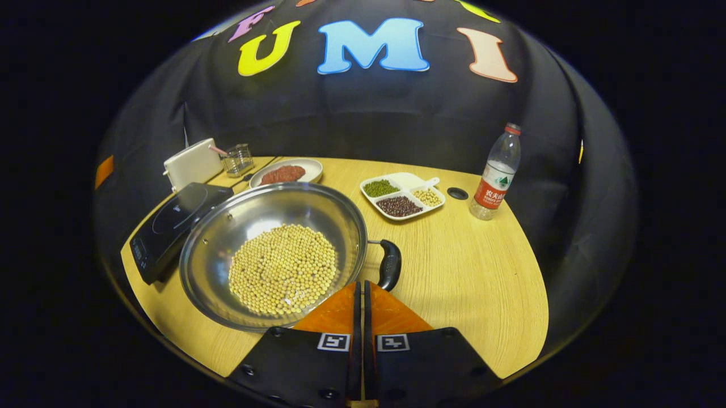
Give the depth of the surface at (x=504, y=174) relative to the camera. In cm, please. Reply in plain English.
25.6 cm from the camera.
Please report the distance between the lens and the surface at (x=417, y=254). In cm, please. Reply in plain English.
Somewhere near 27.4 cm.
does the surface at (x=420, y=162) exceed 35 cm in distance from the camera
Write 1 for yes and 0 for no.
1
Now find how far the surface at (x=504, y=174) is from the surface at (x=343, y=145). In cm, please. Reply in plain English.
50.7 cm
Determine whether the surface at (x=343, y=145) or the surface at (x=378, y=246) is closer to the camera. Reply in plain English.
It looks like the surface at (x=378, y=246) is nearer.
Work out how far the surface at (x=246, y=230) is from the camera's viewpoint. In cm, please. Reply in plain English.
I'd estimate 27.3 cm.
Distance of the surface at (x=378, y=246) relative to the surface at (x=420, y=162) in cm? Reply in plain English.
They're about 40.5 cm apart.
